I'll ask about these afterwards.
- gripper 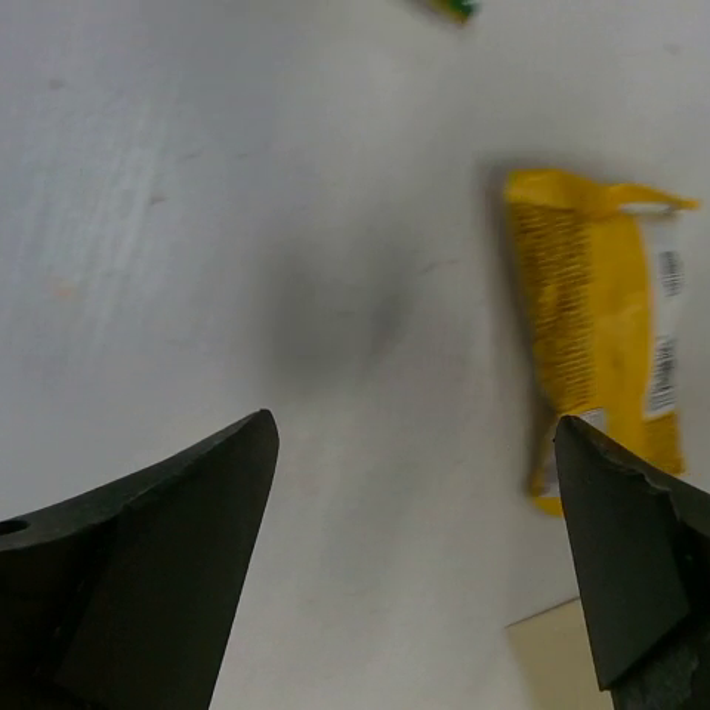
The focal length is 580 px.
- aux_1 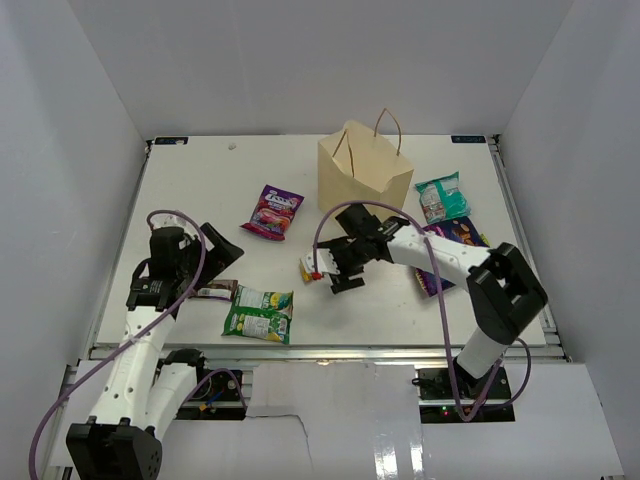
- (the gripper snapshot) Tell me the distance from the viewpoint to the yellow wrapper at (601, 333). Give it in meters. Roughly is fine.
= 0.19
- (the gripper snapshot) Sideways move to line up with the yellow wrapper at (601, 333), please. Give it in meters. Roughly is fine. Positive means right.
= +0.06
